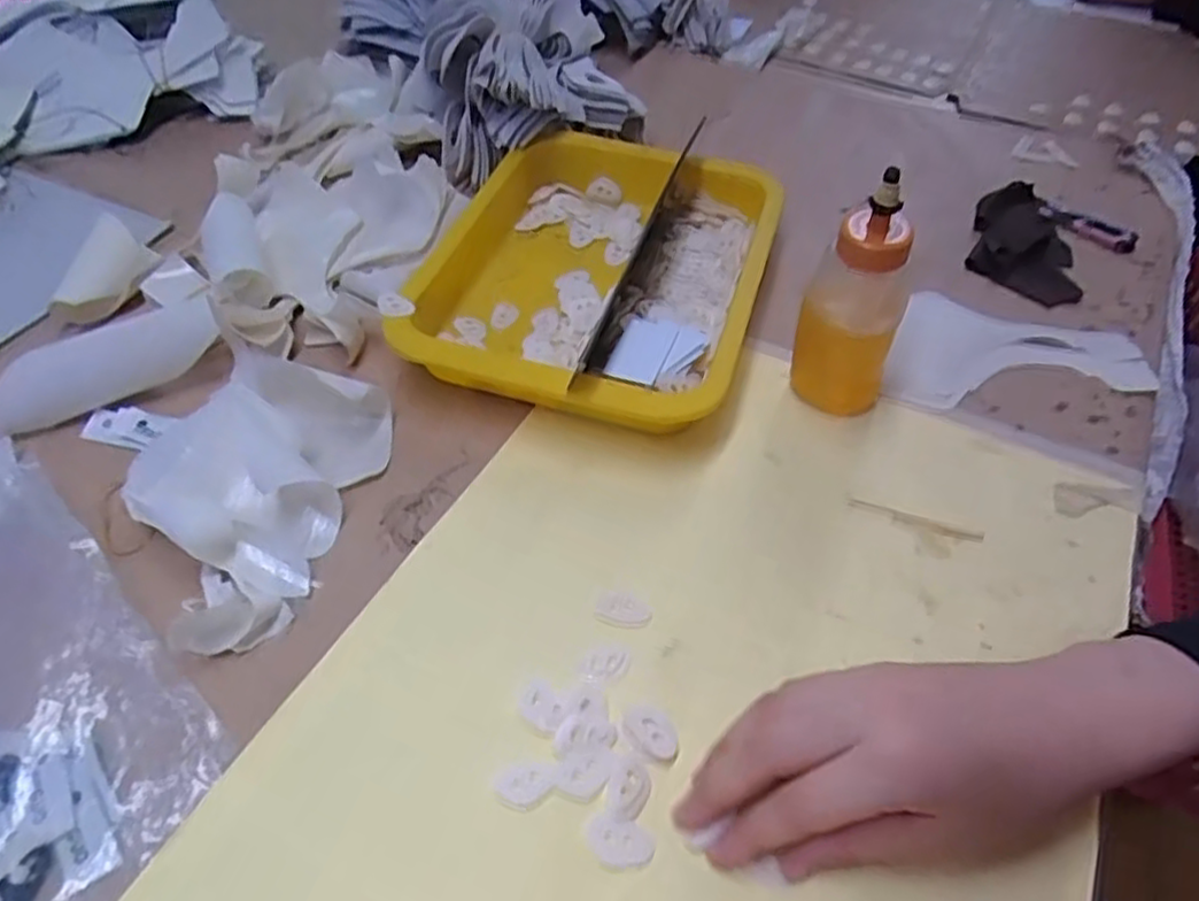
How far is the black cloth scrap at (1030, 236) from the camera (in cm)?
55.9
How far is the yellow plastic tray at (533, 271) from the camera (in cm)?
50.2
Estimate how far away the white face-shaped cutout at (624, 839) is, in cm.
30.0
